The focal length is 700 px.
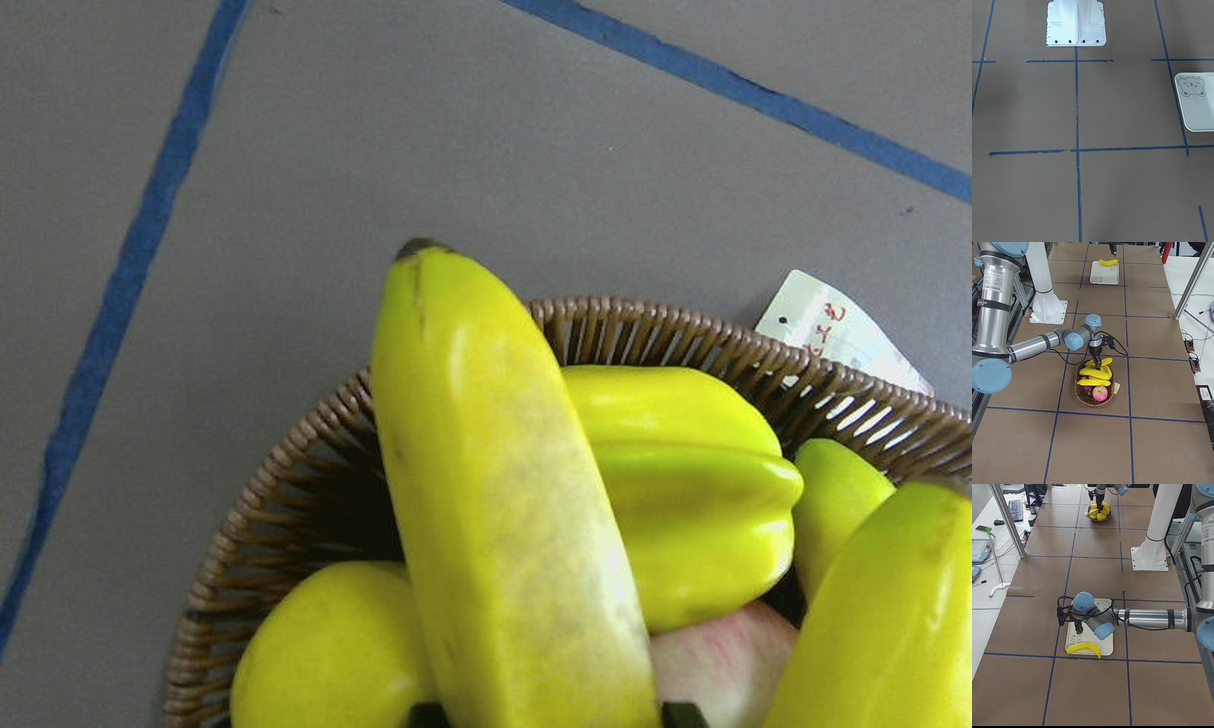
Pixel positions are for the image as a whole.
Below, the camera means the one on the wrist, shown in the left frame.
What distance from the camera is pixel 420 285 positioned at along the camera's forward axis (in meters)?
0.129

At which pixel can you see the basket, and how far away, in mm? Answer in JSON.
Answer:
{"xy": [259, 518], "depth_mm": 181}

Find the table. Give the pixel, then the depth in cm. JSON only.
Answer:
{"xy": [458, 124], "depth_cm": 23.3}

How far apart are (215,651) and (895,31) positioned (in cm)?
30.8

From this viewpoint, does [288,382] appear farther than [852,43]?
No

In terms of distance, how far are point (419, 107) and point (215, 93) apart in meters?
0.064

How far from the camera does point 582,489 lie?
4.79 inches

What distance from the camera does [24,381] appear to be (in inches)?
8.33

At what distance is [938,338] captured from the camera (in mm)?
260

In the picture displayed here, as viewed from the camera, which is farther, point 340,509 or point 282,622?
point 340,509

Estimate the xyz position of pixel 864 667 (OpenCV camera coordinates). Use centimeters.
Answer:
(7.6, 6.2, 14.2)

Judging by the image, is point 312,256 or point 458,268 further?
point 312,256

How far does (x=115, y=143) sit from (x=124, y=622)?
0.485 ft

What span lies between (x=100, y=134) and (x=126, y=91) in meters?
0.016

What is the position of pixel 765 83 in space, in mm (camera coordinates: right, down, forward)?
(99, -100, 250)

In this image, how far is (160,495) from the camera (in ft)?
0.712

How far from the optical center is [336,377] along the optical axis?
0.740ft

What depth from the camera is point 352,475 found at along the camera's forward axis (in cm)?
19.7

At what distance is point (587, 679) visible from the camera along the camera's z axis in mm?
114
